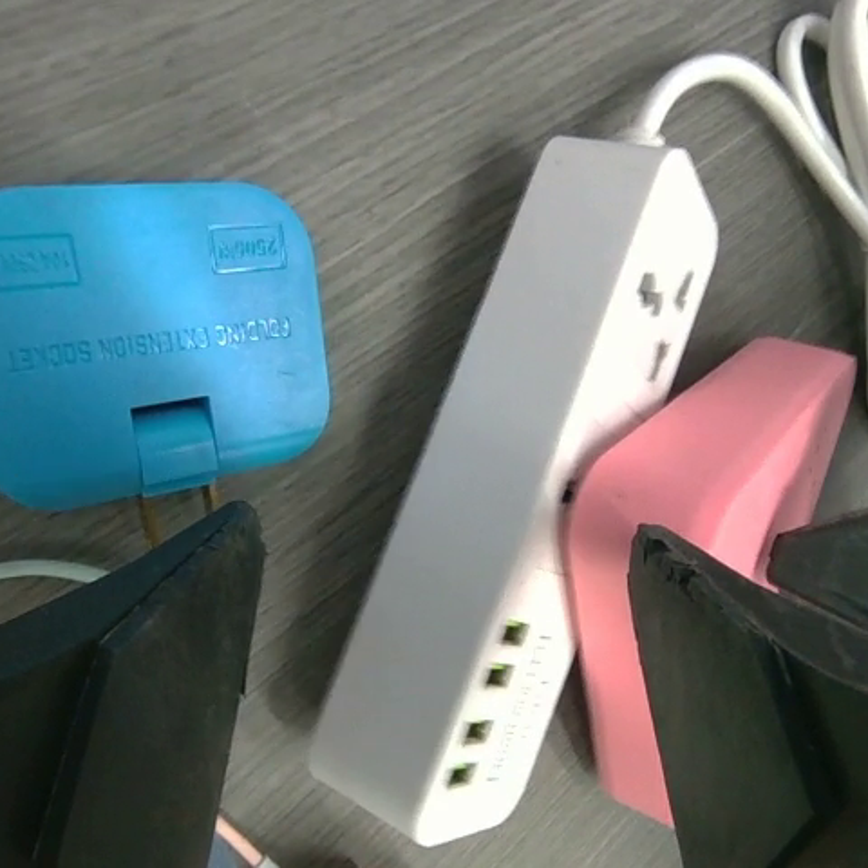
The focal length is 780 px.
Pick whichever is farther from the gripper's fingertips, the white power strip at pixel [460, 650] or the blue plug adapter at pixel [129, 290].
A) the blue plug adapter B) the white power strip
A
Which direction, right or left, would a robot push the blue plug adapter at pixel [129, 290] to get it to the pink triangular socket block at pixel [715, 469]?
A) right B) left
A
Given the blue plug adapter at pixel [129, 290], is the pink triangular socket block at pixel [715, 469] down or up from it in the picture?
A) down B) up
A
